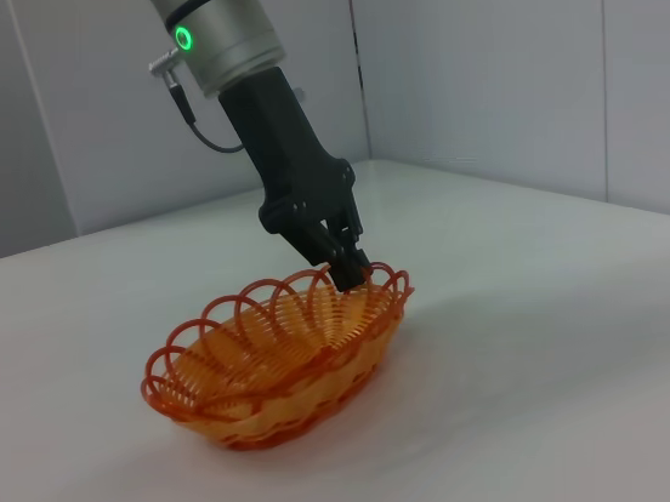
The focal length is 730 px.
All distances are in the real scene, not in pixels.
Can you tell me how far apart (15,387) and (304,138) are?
25.7 cm

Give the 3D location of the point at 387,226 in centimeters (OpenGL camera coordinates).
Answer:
(5.1, 2.4, -70.5)

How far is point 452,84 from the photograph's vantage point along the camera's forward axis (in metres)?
0.812

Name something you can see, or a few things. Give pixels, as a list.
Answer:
- basket (284, 376)

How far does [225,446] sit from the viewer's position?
1.239ft

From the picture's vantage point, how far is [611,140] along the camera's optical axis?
0.640 metres

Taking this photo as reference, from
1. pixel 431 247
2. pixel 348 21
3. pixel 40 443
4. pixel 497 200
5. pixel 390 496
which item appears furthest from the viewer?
pixel 348 21

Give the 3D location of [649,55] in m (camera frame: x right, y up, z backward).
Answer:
(0.245, 0.153, -0.584)

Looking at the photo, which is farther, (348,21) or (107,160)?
(348,21)

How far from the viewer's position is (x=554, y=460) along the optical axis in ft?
1.076

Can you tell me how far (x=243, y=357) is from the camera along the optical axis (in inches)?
17.08

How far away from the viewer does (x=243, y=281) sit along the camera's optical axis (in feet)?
2.014

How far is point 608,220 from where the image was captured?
0.625 metres

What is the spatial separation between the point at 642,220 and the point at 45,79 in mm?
622

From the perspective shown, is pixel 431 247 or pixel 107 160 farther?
pixel 107 160

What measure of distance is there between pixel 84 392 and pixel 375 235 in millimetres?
310

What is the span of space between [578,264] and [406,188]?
0.321 m

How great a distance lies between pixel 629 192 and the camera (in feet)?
2.092
